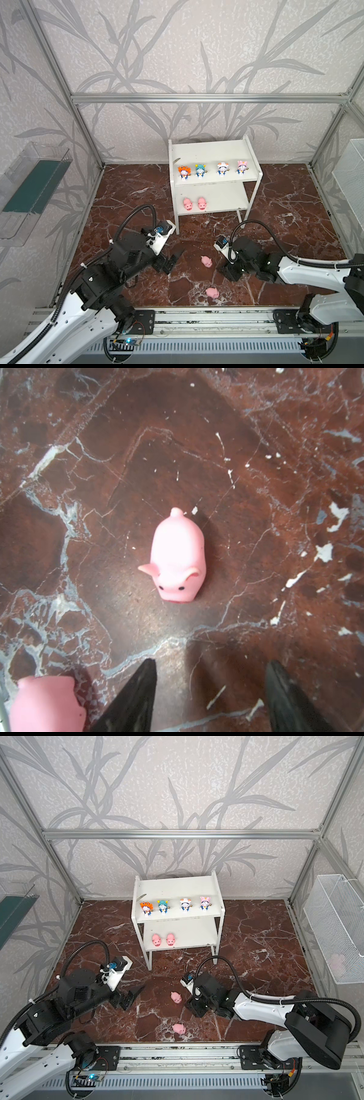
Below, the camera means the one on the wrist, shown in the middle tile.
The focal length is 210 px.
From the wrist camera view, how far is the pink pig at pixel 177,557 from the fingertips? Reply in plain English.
Around 5.2 centimetres, I'd say.

